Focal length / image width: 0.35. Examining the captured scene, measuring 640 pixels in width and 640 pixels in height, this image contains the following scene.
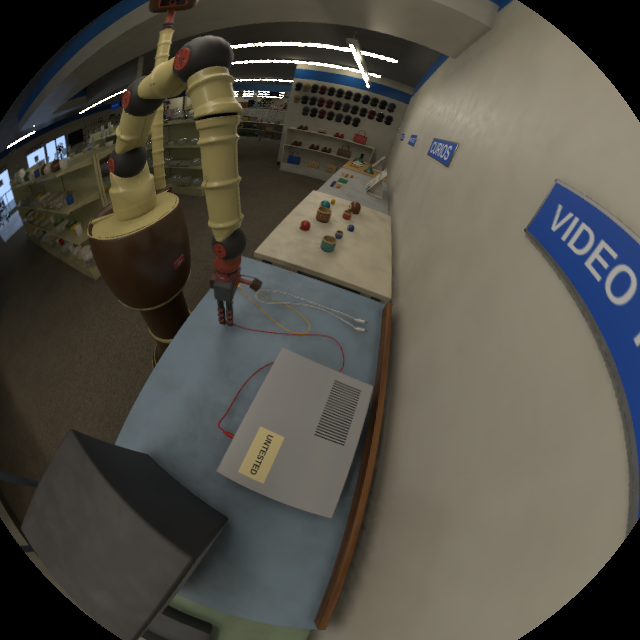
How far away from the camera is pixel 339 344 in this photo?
2.468ft

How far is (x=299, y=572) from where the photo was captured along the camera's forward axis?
0.303 metres

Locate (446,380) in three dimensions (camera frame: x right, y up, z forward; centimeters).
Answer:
(26.8, -12.8, 41.7)

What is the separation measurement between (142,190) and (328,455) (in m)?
0.884

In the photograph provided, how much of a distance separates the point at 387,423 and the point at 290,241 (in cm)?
90.2

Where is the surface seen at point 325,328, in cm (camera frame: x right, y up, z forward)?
(1.9, -2.9, 78.5)

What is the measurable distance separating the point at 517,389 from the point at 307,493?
440 mm

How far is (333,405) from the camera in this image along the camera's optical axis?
528 mm

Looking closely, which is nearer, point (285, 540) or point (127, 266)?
point (285, 540)

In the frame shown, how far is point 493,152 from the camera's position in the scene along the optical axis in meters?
0.363

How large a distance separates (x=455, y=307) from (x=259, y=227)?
8.657 feet

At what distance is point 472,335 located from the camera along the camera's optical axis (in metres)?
0.378

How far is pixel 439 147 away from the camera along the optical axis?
0.793 metres

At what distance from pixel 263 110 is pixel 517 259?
10363 millimetres

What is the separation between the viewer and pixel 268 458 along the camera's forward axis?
1.369ft

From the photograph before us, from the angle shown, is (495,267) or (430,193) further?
(430,193)

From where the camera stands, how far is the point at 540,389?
18.3 centimetres

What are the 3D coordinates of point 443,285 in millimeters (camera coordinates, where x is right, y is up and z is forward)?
(344, 96, 562)

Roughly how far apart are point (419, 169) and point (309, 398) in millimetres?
1464

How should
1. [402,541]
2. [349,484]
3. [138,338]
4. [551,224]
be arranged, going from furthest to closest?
[138,338], [349,484], [402,541], [551,224]

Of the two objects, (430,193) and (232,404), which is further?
(430,193)

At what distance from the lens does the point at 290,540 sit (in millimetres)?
362

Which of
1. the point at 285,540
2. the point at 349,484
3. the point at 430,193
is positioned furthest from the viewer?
the point at 430,193
